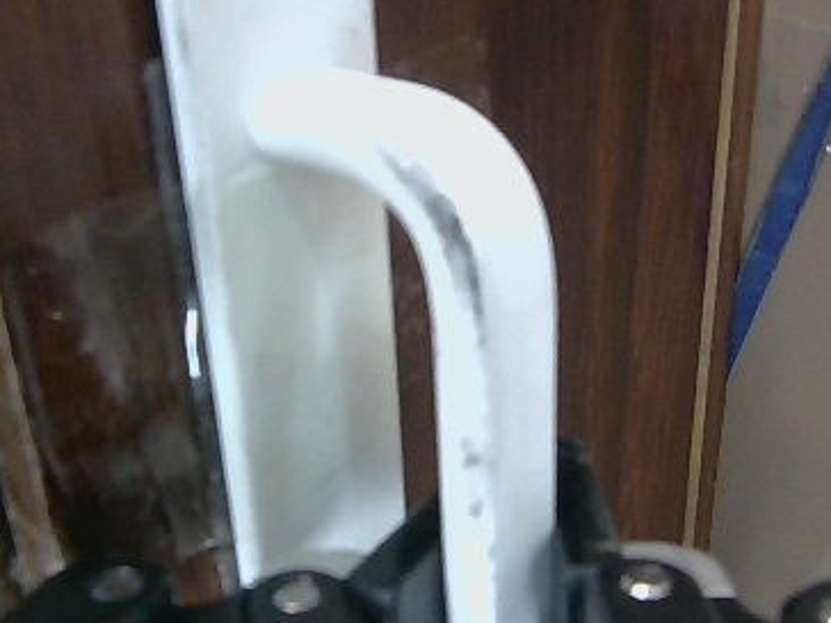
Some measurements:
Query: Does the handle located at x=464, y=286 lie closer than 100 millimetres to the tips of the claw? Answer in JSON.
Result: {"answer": true}
